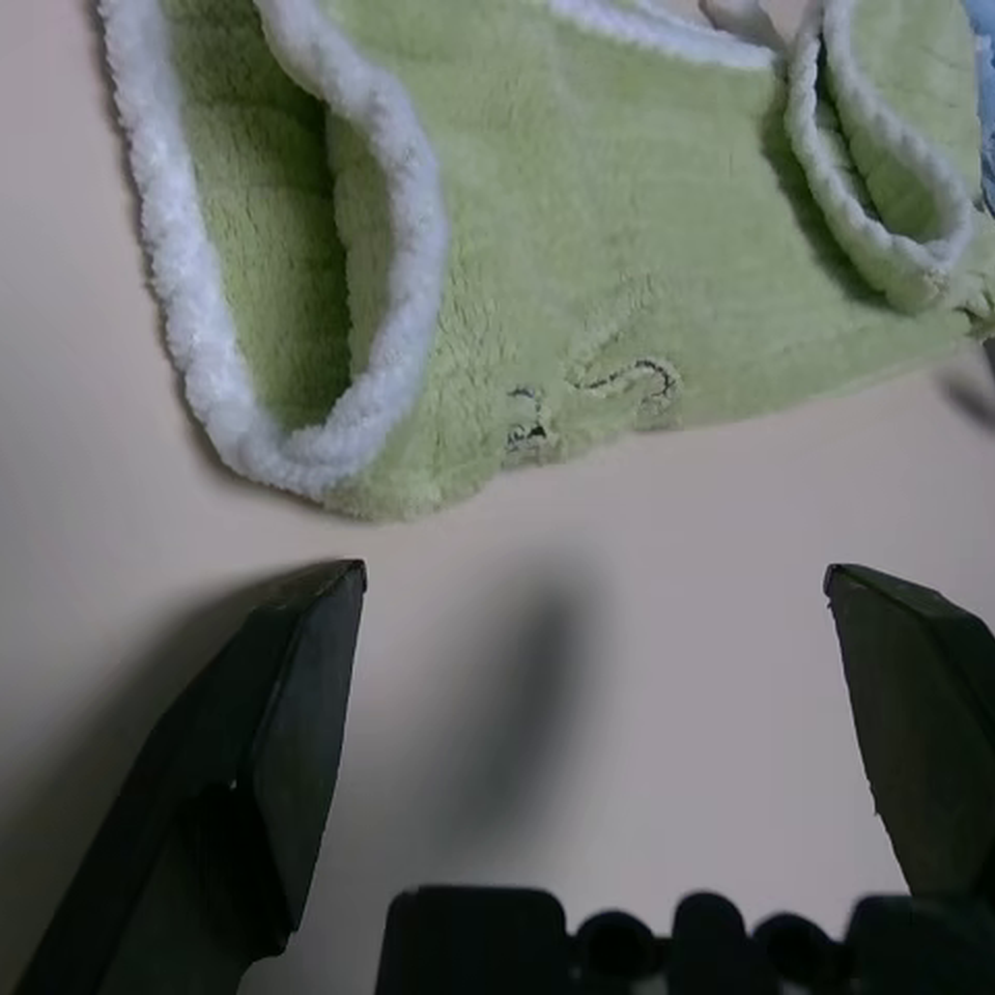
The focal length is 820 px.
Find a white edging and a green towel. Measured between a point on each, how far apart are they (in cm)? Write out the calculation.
White edging: at (861, 104), depth ~ 23.9 cm
Green towel: at (714, 237), depth ~ 21.6 cm
Gap in the image plane ~ 6.8 cm
Depth gap = 23.9 - 21.6 = 2.3 cm
Straight-line distance = sqrt(gap in the image plane**2 + depth gap**2) = sqrt(6.8**2 + 2.3**2) = 7.2 cm
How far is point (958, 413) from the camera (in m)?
0.352
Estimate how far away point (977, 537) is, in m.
0.327
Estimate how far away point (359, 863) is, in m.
0.131
